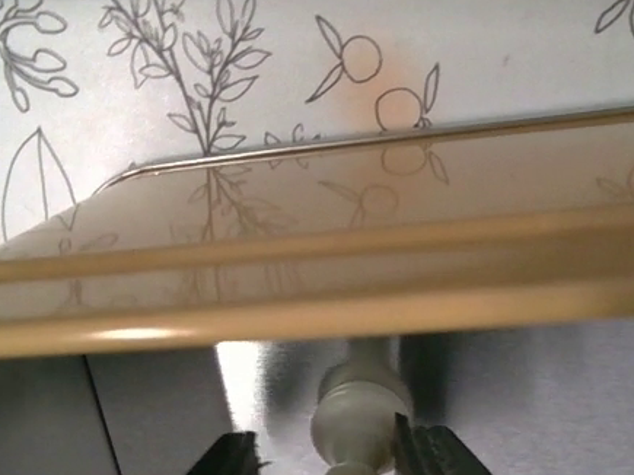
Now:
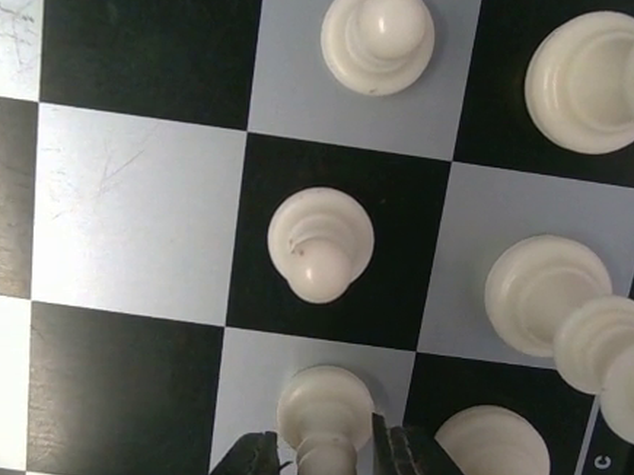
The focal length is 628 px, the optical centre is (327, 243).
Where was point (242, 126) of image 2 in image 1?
out of view
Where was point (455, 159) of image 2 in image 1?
out of view
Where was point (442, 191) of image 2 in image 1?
out of view
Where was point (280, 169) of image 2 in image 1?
out of view
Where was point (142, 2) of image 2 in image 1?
out of view
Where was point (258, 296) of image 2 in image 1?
out of view
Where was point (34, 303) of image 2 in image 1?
out of view
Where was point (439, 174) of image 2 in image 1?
out of view
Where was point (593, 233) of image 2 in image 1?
out of view
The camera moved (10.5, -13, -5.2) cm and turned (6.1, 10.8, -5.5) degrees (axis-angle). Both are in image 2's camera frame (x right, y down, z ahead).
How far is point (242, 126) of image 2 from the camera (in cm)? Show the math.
Match in image 1: out of view, so can't triangulate
Depth ≈ 9.5 cm
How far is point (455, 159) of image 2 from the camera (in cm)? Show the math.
Match in image 1: out of view, so can't triangulate
Depth ≈ 9.6 cm
